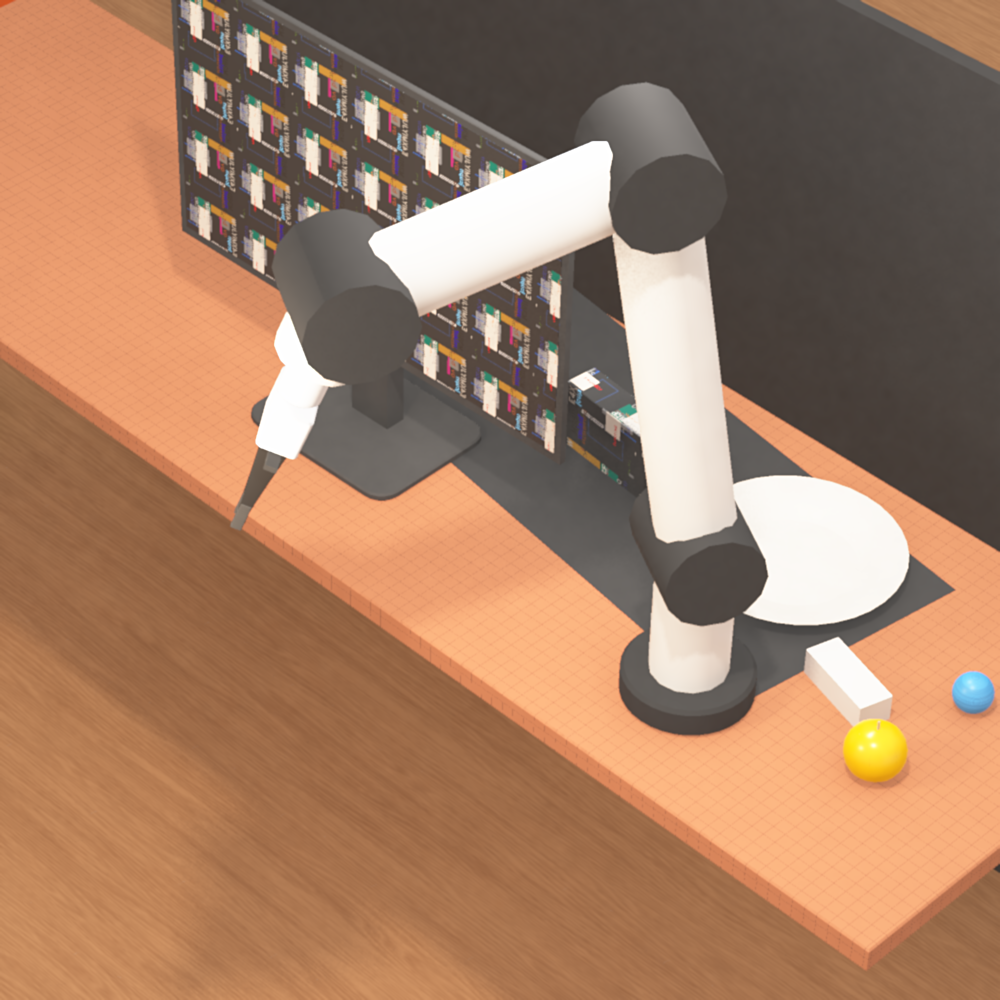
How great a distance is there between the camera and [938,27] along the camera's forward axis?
5.78 m

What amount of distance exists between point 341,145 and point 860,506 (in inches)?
26.58

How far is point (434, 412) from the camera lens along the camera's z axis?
12.286ft

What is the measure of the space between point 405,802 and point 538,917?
0.847 feet

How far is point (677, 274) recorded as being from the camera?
9.918 feet

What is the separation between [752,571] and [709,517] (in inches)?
3.05

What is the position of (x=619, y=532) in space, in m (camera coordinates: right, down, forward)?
(0.128, 0.035, 3.612)

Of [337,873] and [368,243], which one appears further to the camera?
[337,873]

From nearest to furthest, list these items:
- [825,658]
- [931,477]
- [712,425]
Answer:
1. [712,425]
2. [825,658]
3. [931,477]

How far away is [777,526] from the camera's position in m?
3.62

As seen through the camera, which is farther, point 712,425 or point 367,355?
point 712,425

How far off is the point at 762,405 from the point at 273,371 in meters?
0.69

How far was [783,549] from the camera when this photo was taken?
3.59 meters

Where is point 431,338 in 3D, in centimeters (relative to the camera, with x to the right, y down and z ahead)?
(-7.2, -17.0, 356.4)

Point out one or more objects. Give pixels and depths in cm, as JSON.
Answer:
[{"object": "ball", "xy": [973, 692], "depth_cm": 338.2}, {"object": "plate", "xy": [820, 549], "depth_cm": 359.2}]

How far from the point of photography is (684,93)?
4018mm

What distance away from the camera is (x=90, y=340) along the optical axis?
3.85 metres

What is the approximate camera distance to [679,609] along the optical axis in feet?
10.72
